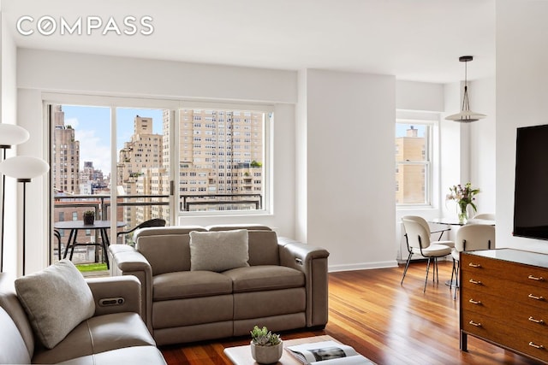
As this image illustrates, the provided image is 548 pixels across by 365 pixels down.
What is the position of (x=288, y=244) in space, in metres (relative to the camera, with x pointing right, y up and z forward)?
(0.13, -0.58, 4.57)

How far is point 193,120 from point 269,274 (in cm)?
294

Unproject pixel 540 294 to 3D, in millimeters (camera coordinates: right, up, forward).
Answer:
(1641, -690, 3029)

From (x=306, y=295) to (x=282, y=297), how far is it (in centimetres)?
22

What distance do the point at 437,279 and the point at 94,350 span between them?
15.6 feet

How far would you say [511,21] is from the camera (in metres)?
3.83

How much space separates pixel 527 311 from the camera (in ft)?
10.3

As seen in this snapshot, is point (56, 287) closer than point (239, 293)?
Yes

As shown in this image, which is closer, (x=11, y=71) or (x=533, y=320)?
(x=533, y=320)

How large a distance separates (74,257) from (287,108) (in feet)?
10.8

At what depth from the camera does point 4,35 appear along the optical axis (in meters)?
4.33

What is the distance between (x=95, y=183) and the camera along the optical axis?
5852mm

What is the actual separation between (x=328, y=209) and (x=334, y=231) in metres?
0.31

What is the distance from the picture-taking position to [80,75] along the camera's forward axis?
219 inches

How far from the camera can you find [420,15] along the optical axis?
14.4 feet

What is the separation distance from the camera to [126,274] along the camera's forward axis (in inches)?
141

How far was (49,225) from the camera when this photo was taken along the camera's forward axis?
18.5 feet

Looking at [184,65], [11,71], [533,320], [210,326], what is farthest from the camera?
[184,65]

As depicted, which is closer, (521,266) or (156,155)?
(521,266)

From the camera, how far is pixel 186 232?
14.9ft

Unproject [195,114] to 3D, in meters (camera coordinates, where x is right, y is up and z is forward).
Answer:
(-1.01, 0.87, 6.36)

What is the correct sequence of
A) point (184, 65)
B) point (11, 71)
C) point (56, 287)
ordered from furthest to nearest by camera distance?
point (184, 65)
point (11, 71)
point (56, 287)

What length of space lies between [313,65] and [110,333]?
14.9 feet
